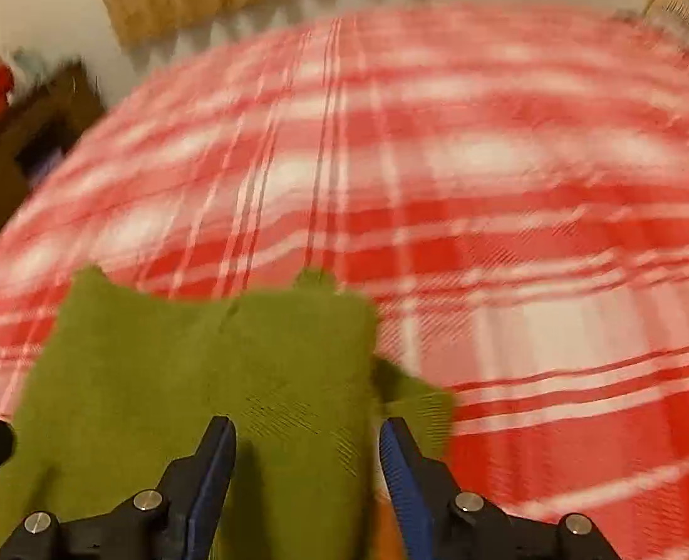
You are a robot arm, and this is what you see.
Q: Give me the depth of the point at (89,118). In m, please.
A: about 1.660 meters
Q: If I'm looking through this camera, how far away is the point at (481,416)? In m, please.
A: about 0.152 meters
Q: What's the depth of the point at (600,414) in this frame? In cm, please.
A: about 13.8 centimeters
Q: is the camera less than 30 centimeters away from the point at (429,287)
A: yes
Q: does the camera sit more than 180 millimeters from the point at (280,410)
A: no
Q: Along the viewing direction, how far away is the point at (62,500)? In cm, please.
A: about 12.5 centimeters
